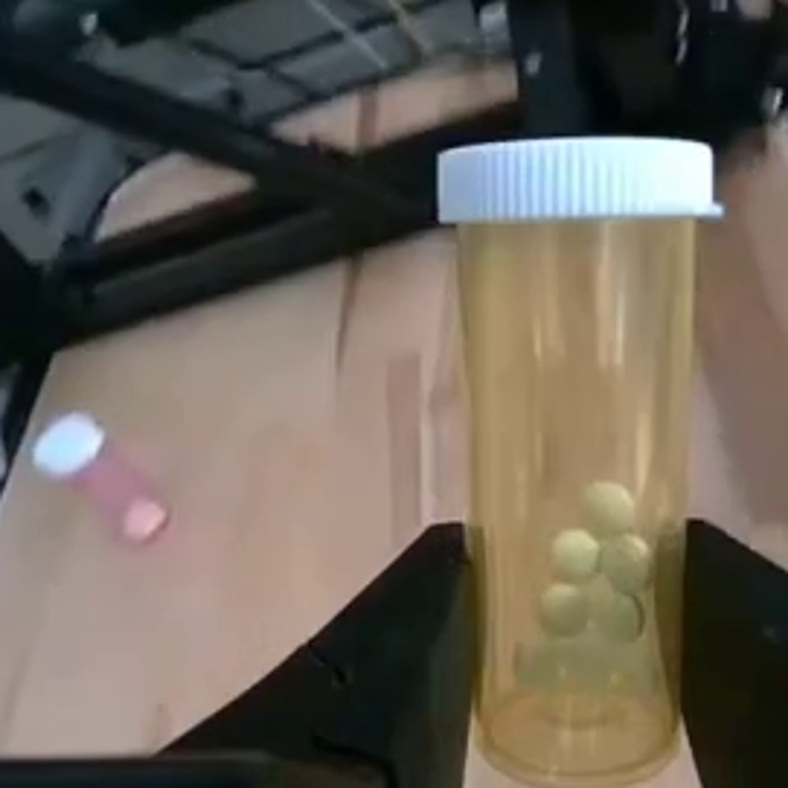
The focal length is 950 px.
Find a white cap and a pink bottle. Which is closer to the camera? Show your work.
White cap: pixel (577, 178), depth ~ 8.8 cm
Pink bottle: pixel (74, 455), depth ~ 37.6 cm
Depths: 8.8 < 37.6
Answer: white cap
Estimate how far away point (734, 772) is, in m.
0.083
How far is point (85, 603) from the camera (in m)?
0.401
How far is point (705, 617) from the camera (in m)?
0.089
